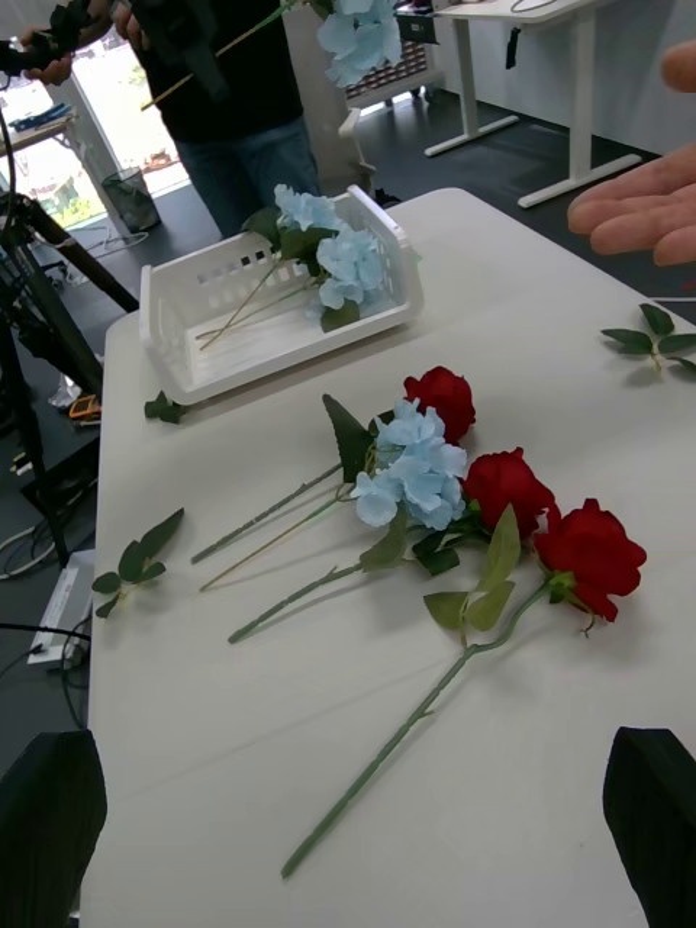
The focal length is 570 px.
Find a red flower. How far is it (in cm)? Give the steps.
Position in the image: (601, 556)
Edge pixels: (575, 577), (624, 529)
Size in the image = √((624 - 575)² + (577 - 529)²) = 69 px
Actual size ≈ 4.8 cm
Distance from the camera = focal length × actual size / size in the image = 570 × 4.8 / 69 = 39.7 cm
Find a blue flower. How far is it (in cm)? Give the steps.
Position in the image: (296, 210)
Edge pixels: (278, 204), (343, 223)
Size in the image = √((343 - 278)² + (223 - 204)²) = 68 px
Actual size ≈ 9.7 cm
Distance from the camera = focal length × actual size / size in the image = 570 × 9.7 / 68 = 81.3 cm
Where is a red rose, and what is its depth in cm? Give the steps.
Position in the image: (493, 485)
Edge pixels: (482, 512), (535, 477)
Size in the image = √((535 - 482)² + (512 - 477)²) = 64 px
Actual size ≈ 5.4 cm
Distance from the camera = focal length × actual size / size in the image = 570 × 5.4 / 64 = 48.1 cm
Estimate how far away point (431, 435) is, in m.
0.49
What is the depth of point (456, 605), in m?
0.47
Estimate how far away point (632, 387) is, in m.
0.60
